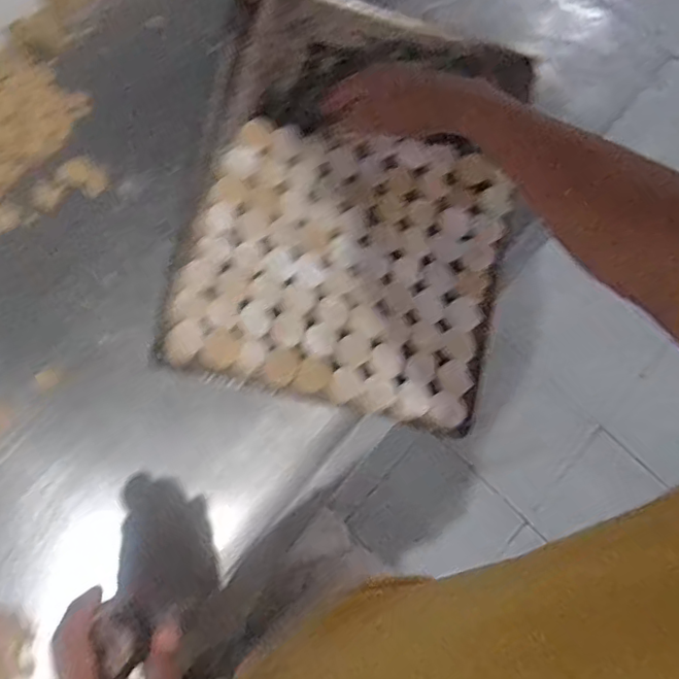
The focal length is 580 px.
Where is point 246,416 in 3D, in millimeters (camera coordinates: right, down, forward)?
(-95, 75, 577)

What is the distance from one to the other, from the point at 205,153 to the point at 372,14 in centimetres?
27.0

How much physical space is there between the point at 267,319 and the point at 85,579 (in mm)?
304

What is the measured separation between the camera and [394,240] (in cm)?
60.8

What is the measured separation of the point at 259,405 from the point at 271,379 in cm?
2.8

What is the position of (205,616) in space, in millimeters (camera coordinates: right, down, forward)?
(-117, 236, 506)

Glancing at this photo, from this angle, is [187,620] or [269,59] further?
[269,59]

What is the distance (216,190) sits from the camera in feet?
1.90

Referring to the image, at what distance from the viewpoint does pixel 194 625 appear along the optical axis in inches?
19.35

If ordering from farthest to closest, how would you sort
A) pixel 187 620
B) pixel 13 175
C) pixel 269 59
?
pixel 269 59
pixel 13 175
pixel 187 620

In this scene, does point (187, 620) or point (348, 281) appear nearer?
point (187, 620)

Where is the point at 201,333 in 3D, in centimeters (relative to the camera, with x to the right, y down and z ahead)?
(-14.0, -0.7, 56.8)

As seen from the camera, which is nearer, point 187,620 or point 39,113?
point 187,620

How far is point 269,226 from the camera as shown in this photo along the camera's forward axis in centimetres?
57.8

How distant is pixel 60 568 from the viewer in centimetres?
54.3

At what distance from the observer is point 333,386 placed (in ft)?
1.90

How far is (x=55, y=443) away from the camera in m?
0.55

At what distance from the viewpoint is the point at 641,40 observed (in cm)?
78.6

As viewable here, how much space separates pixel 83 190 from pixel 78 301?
12.0cm

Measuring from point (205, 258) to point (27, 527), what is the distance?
31.2cm

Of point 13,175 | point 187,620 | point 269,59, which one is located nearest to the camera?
point 187,620

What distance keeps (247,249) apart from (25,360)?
249 millimetres

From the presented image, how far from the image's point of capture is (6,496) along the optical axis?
53.7cm
